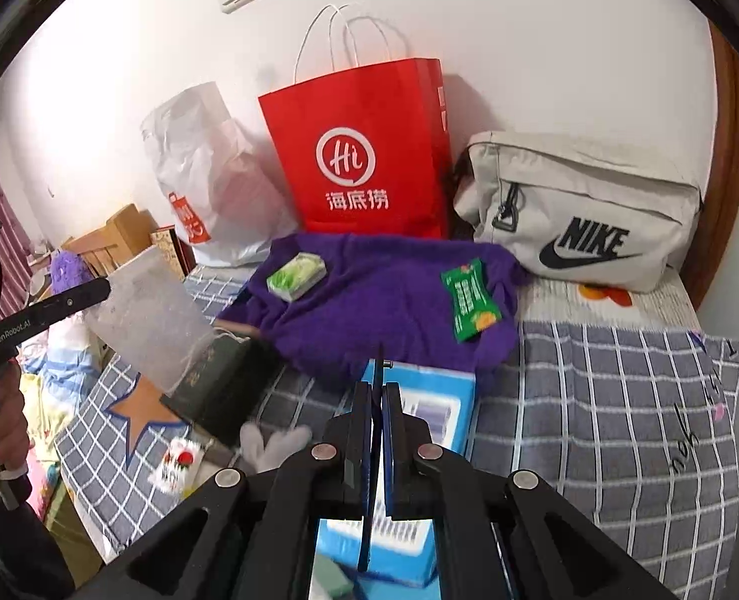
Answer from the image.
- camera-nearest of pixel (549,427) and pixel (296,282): Pixel (549,427).
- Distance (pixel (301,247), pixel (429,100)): 29.2 cm.
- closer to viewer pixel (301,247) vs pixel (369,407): Pixel (369,407).
